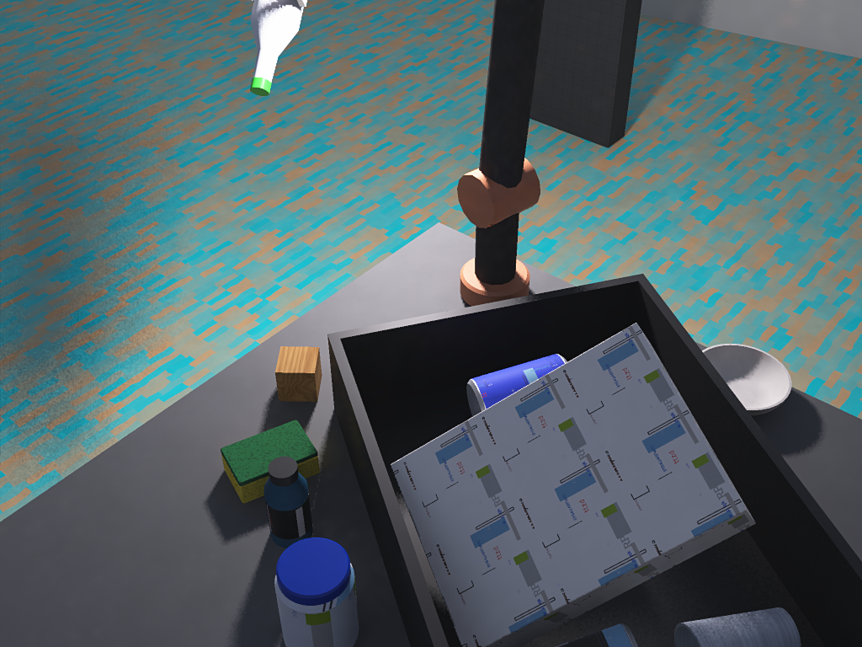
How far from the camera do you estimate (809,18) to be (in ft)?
11.081

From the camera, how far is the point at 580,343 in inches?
51.31

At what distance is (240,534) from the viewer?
1117 millimetres

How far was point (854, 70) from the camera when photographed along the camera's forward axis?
3.302 metres

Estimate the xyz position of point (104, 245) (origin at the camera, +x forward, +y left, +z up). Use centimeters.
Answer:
(257.3, 81.7, 19.5)

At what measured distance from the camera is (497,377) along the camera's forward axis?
1120mm

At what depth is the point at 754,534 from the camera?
3.607 ft

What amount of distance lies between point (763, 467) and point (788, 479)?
4.3 centimetres

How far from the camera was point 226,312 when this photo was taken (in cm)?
236.8

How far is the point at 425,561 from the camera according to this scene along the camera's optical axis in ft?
3.557

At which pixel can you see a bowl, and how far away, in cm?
(751,376), 129.8 cm

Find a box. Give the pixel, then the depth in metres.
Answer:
(566,494), 0.959 metres

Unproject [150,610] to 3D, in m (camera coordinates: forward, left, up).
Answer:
(1.043, 0.285, -0.291)

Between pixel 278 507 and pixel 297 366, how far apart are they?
0.236 metres

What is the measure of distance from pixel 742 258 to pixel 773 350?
1.131 ft

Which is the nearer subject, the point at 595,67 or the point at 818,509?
the point at 818,509

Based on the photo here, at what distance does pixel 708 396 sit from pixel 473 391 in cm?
26.4

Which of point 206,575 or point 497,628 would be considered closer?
point 497,628

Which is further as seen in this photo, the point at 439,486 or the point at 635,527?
the point at 439,486
